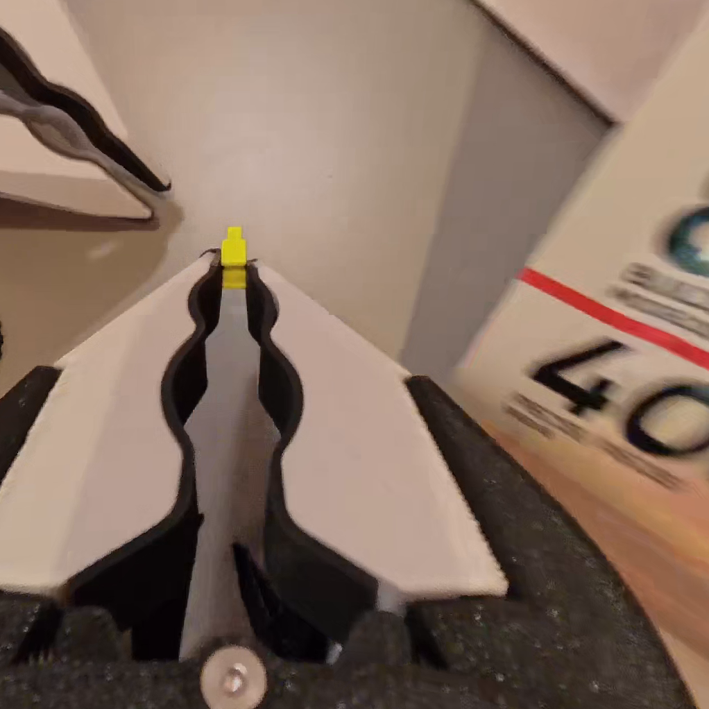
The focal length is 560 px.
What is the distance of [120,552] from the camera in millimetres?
63

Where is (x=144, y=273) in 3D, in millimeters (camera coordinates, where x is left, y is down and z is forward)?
(76, -30, 187)

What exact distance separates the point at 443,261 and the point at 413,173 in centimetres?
3.3

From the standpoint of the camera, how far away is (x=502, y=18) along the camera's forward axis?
8.01 inches

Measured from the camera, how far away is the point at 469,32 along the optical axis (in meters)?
0.21

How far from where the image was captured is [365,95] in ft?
0.66

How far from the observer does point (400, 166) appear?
0.646 ft

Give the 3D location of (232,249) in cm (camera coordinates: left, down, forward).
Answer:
(3.2, -2.7, 13.7)

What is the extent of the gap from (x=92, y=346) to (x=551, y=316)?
0.08m

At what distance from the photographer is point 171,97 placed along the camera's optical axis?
19.9cm

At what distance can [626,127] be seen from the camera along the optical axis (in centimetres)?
9.1

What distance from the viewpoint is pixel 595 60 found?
200 mm

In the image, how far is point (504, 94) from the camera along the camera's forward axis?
0.20 m

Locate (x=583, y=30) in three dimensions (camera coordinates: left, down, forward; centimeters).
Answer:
(-7.4, -11.1, 20.3)
